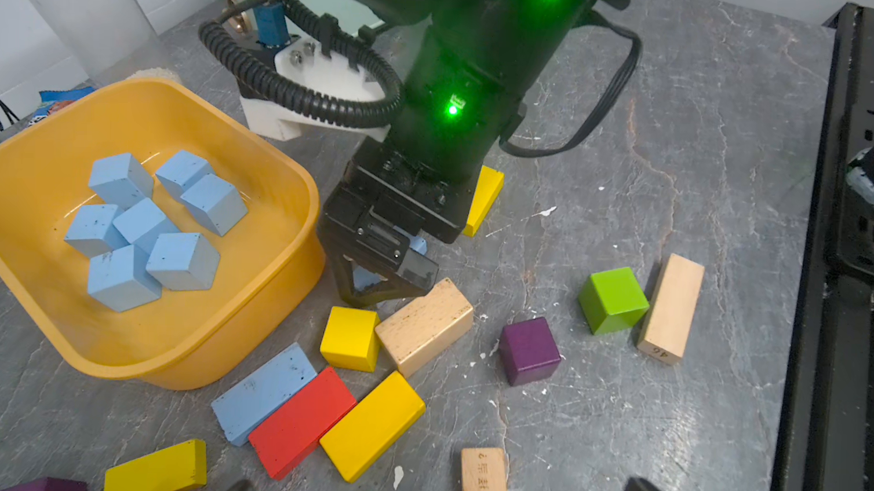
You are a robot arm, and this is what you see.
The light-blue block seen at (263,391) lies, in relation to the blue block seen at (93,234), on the right side of it in the image.
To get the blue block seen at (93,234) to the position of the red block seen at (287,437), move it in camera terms 6.5 inches to the right, 4.6 inches down and 2.2 inches back.
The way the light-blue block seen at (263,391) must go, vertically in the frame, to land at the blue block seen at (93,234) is up.
